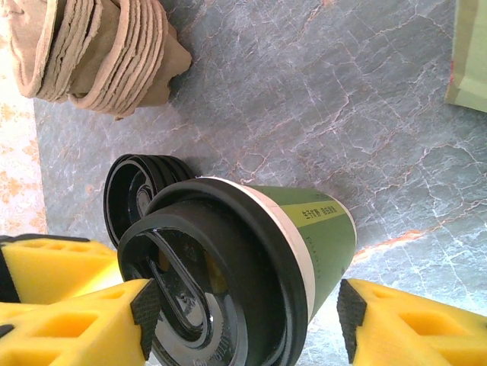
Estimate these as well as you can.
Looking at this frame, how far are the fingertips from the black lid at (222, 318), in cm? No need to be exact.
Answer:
2 centimeters
